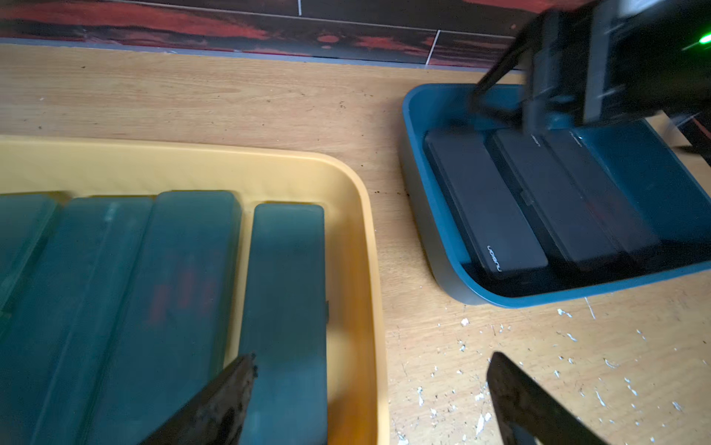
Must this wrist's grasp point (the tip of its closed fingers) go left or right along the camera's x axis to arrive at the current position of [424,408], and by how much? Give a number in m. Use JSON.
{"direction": "right", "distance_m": 0.053}

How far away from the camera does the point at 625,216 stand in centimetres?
32.2

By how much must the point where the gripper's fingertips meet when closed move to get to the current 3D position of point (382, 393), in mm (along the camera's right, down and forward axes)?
(12, 50, 63)

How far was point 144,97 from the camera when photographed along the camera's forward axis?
32.0 centimetres

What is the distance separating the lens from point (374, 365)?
0.168 meters

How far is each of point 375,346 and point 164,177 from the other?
0.775 feet

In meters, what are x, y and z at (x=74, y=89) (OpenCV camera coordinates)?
(-0.358, -0.156, 0.308)

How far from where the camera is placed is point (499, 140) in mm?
343

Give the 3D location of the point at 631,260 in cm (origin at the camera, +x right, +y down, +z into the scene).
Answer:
(31.4, 3.9, 29.2)

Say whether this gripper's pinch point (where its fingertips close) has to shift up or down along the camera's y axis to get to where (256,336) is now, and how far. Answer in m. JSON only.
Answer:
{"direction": "down", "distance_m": 0.032}

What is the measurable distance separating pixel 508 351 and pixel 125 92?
1.756 ft

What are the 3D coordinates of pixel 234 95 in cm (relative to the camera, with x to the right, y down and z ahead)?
(-18.0, -16.9, 34.7)

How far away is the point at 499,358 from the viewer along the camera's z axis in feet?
0.290

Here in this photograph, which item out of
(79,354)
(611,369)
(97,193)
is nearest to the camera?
(79,354)

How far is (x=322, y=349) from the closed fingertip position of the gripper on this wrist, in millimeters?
118

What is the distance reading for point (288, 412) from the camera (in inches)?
7.09

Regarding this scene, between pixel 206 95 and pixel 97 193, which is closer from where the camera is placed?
pixel 97 193

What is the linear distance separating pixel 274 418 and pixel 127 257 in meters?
0.171

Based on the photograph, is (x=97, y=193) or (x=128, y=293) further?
(x=97, y=193)

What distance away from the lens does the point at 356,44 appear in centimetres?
40.9

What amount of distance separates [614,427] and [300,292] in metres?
0.324

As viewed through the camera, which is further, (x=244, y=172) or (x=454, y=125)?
(x=454, y=125)

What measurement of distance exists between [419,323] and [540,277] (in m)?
0.152

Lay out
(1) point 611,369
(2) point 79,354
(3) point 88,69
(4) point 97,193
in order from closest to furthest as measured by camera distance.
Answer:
(2) point 79,354
(4) point 97,193
(1) point 611,369
(3) point 88,69

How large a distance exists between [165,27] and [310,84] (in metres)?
0.204

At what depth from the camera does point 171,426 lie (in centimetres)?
6.3

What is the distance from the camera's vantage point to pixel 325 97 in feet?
1.227
